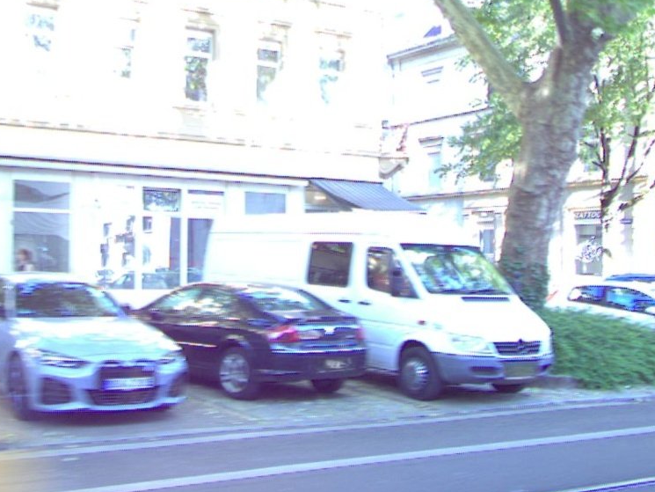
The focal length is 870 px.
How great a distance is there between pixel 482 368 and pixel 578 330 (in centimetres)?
341

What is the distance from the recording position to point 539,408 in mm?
11004

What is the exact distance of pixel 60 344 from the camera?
228 cm

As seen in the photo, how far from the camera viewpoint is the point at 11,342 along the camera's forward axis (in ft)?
7.24

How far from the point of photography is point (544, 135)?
50.8 ft

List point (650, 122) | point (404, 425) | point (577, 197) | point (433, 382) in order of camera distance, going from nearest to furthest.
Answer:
point (404, 425) < point (433, 382) < point (650, 122) < point (577, 197)

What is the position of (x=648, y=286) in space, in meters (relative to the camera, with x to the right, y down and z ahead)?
(5.67, 0.72, 17.57)

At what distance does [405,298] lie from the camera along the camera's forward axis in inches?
477

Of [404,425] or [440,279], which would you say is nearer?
[404,425]

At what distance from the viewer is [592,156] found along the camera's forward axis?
35.0 m

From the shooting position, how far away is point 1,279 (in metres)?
2.18

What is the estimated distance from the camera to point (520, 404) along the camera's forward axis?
37.4 feet

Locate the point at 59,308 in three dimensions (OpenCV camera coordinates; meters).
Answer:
(-0.78, 0.18, 2.43)

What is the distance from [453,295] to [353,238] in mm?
1769

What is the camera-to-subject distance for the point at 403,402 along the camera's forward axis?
37.1 ft

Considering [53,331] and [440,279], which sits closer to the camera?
[53,331]

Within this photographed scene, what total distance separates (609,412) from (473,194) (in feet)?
108

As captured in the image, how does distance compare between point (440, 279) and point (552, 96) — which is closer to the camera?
point (440, 279)

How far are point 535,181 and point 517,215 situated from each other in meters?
0.60

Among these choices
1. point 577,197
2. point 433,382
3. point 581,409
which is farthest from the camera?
point 577,197

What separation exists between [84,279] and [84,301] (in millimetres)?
69

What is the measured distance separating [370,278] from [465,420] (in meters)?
3.49

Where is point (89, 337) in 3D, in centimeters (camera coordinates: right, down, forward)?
(-64, 24, 225)
